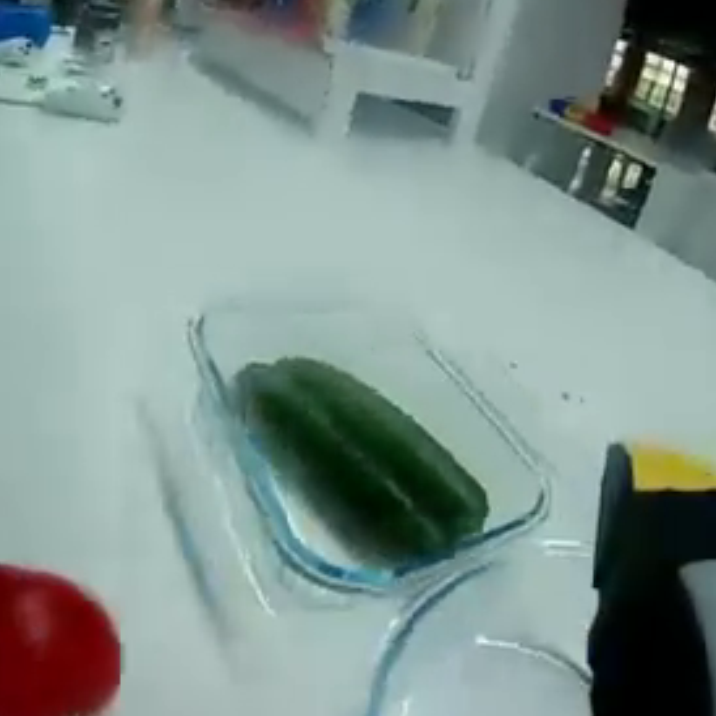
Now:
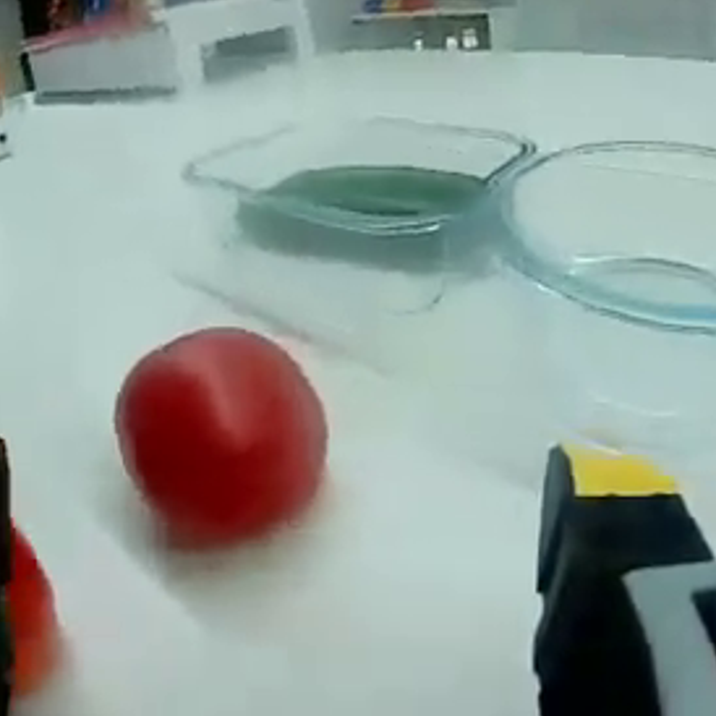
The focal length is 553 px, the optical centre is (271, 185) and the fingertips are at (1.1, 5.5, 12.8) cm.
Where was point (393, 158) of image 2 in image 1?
[424, 409]
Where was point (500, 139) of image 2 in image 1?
[528, 464]
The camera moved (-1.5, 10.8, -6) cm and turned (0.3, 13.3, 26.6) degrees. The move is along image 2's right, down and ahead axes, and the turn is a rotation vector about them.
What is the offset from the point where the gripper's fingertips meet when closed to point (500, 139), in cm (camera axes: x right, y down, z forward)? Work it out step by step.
Same point in image 1: (528, 464)
Lens distortion: too large to triangulate
Depth by eye ≈ 31.0 cm
Right of the camera ≈ 13.7 cm
Down from the camera ≈ -2.7 cm
From the fingertips = (right, down, depth) - fingertips = (13.7, -2.7, 31.0) - (1.1, 5.5, 12.8) = (12.6, -8.2, 18.2) cm
Would the fingertips close on that exact spot? no
